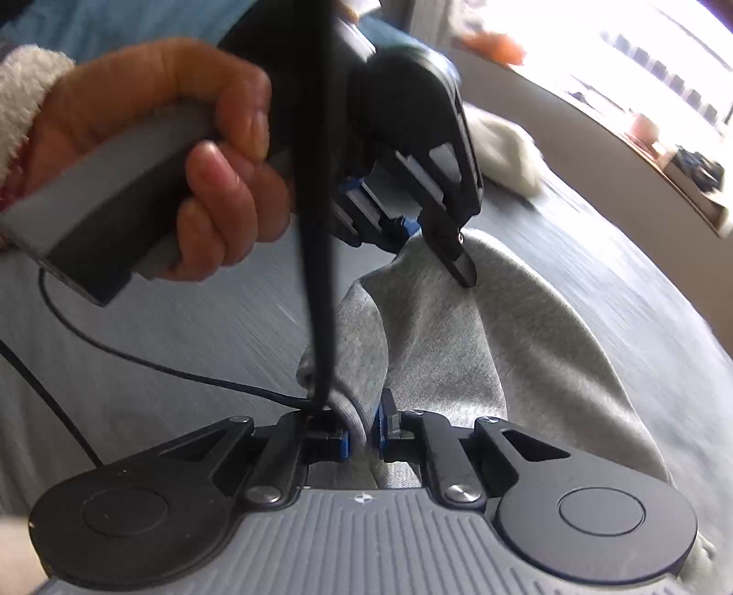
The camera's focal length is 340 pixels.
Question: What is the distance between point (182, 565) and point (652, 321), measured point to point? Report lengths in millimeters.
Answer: 584 millimeters

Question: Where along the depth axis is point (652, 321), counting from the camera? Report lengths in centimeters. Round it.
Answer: 39 centimeters

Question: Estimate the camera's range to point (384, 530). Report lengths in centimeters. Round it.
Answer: 5 centimeters

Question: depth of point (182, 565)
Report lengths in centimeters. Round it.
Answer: 4 centimeters

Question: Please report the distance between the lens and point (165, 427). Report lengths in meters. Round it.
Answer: 0.18 meters

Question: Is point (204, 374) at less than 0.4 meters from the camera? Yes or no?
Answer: yes

